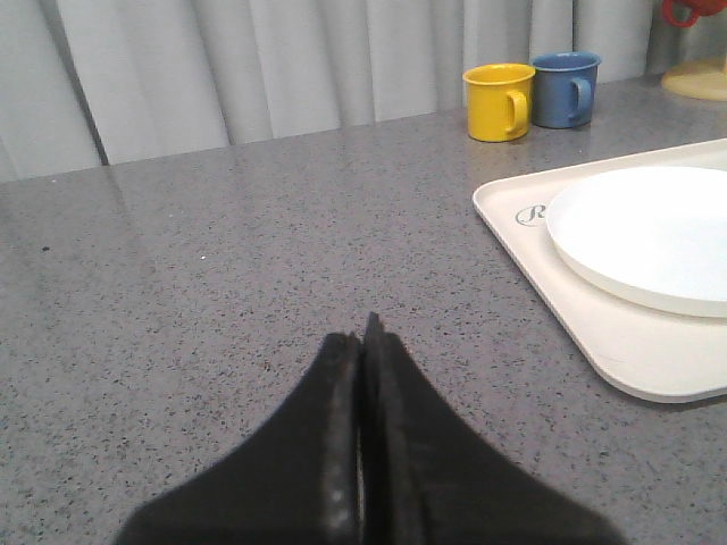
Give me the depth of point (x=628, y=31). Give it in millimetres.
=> about 728 millimetres
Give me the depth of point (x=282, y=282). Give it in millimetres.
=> about 428 millimetres
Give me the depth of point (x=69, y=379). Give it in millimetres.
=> about 360 millimetres
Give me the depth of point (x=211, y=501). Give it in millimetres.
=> about 61 millimetres
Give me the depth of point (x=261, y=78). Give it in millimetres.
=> about 695 millimetres
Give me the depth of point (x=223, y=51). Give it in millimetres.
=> about 676 millimetres
